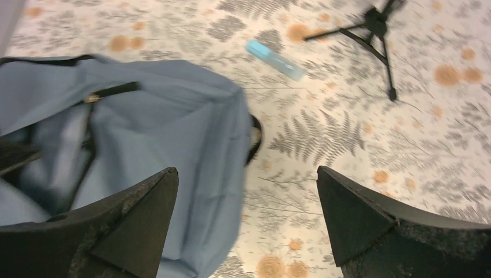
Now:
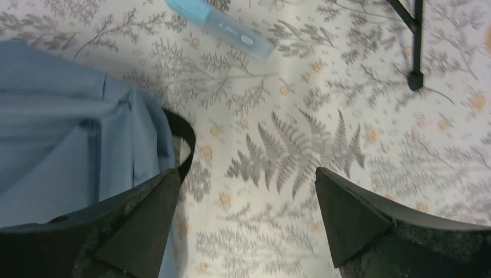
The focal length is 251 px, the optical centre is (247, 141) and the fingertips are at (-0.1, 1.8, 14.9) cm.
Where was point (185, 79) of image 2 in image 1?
[250, 87]
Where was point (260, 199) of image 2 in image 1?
[291, 167]
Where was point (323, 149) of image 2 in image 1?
[335, 134]
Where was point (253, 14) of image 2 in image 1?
[293, 56]
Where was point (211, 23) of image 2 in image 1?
[269, 57]
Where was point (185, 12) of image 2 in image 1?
[256, 51]
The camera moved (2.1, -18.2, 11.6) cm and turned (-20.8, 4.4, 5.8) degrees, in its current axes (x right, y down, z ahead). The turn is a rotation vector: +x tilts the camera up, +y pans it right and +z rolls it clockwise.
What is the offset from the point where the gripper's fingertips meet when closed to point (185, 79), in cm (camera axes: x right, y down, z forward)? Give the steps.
Match in image 1: (250, 87)
Lens distortion: small
Corrected for the turn = (250, 87) rotated by (20.8, -4.4, -5.8) degrees = (218, -21)
Parallax in y = -21 − 79 = -100 px
Pixels from centre = -21 − 141 = -162 px
Depth = (focal length × move down − pixels from centre × move ahead) ÷ parallax = (251 × (-18.2) − (-162) × 11.6) ÷ (-100) = (-4568.2 − (-1879.2)) ÷ (-100) = -2689 ÷ (-100) = 26.9 cm
Right of the camera = (x − centre x) × depth ÷ focal length = (185 − 247) × 26.9 ÷ 251 = -6.6 cm
Down from the camera = (y − centre y) × depth ÷ focal length = (79 − 141) × 26.9 ÷ 251 = -6.6 cm
From the fingertips = (right, down, depth) − fingertips = (-6.6, -6.6, 26.9) − (-0.1, 1.8, 14.9) = (-6.5, -8.4, 12.0) cm
If I closed now, would that point be between the fingertips? no
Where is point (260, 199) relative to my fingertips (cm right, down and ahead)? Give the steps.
Match in image 1: (291, 167)
Lens distortion: small
Corrected for the turn = (291, 167) rotated by (20.8, -4.4, -5.8) degrees = (270, 71)
Parallax in y = 71 − 199 = -128 px
Pixels from centre = 71 − 141 = -70 px
Depth = (focal length × move down − pixels from centre × move ahead) ÷ parallax = (251 × (-18.2) − (-70) × 11.6) ÷ (-128) = (-4568.2 − (-812)) ÷ (-128) = -3756.2 ÷ (-128) = 29.3 cm
Right of the camera = (x − centre x) × depth ÷ focal length = (260 − 247) × 29.3 ÷ 251 = 1.5 cm
Down from the camera = (y − centre y) × depth ÷ focal length = (199 − 141) × 29.3 ÷ 251 = 6.8 cm
From the fingertips = (right, down, depth) − fingertips = (1.5, 6.8, 29.3) − (-0.1, 1.8, 14.9) = (1.6, 5.0, 14.4) cm
If I closed now, would that point be between the fingertips? no
